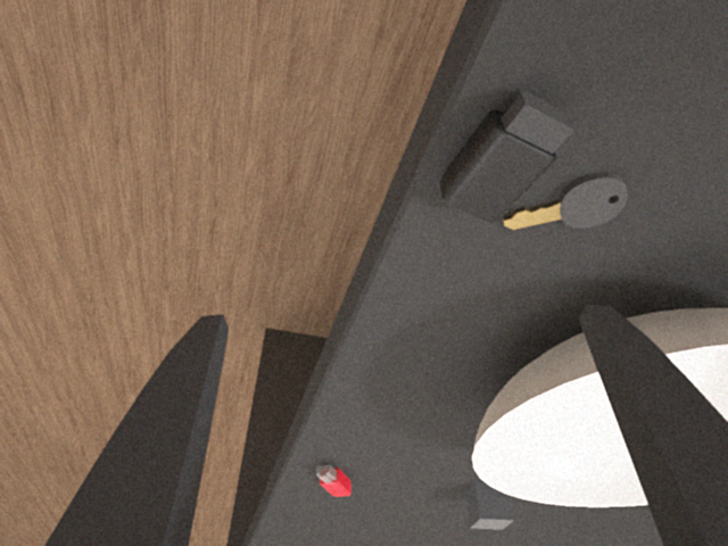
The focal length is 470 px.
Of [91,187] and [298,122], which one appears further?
[91,187]

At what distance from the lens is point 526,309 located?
22.8 centimetres

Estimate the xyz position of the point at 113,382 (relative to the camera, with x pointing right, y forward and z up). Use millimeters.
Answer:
(-900, 1686, -394)

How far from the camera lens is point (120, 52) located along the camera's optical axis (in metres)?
0.824

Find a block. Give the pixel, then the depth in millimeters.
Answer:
[488, 507], 395 millimeters

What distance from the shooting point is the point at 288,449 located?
14.85 inches

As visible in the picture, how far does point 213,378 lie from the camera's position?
4.00 inches

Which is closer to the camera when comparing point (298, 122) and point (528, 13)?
point (528, 13)

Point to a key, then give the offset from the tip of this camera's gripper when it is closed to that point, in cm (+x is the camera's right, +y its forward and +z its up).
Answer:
[577,204], offset (6.9, 6.2, 3.6)

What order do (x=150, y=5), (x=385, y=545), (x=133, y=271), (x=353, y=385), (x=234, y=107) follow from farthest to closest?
(x=133, y=271) → (x=234, y=107) → (x=150, y=5) → (x=385, y=545) → (x=353, y=385)

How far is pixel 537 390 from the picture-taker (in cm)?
19.6

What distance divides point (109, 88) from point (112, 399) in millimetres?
1320

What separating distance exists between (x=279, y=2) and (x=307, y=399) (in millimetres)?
691

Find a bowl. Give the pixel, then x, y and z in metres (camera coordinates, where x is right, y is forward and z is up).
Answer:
[579,419], at (0.138, 0.300, -0.093)

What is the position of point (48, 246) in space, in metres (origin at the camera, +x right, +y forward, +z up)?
(-0.791, 1.178, 0.067)

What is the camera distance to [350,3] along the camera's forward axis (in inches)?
30.05

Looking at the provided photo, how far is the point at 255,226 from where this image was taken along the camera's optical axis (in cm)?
112.5

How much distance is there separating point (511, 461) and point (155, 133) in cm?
91.7

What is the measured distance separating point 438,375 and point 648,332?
0.120 meters

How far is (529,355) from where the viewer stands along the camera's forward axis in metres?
0.258

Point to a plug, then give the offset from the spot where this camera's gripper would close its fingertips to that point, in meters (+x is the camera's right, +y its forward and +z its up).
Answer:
(504,157), offset (0.034, 0.034, 0.046)
